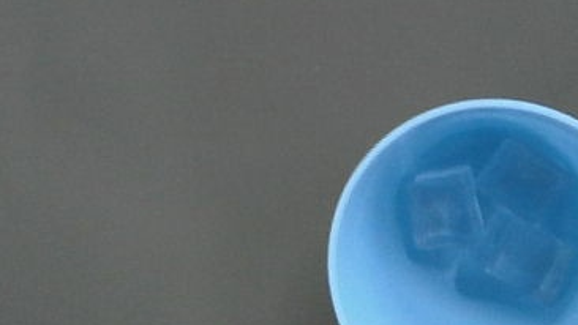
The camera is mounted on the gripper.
breadth of the ice at column 518, row 264 = 3.2 cm
